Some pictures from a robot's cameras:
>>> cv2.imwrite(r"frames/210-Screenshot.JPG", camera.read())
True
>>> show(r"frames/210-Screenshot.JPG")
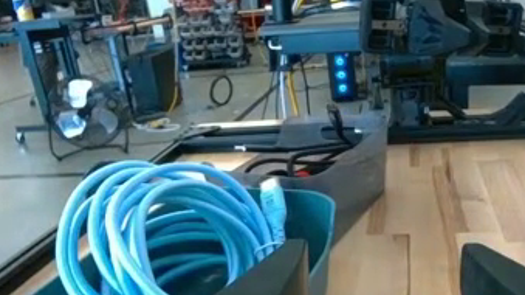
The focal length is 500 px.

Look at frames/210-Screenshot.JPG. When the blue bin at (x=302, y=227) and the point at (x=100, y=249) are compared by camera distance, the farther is the blue bin at (x=302, y=227).
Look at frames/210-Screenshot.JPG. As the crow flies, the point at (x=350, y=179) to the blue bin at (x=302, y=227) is nine centimetres.
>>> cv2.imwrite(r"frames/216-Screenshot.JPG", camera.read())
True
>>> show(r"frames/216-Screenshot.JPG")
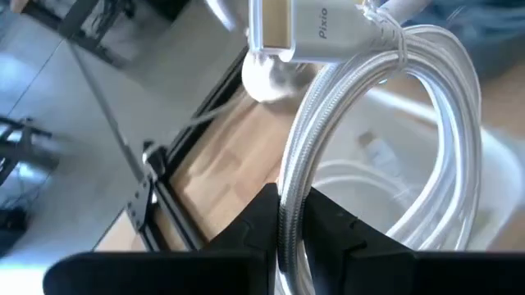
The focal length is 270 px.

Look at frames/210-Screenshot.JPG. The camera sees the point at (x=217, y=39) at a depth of four hundred nineteen centimetres.
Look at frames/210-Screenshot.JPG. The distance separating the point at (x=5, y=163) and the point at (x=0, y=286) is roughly three hundred two centimetres.
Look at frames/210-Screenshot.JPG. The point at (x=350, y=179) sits forty-five centimetres from the camera.
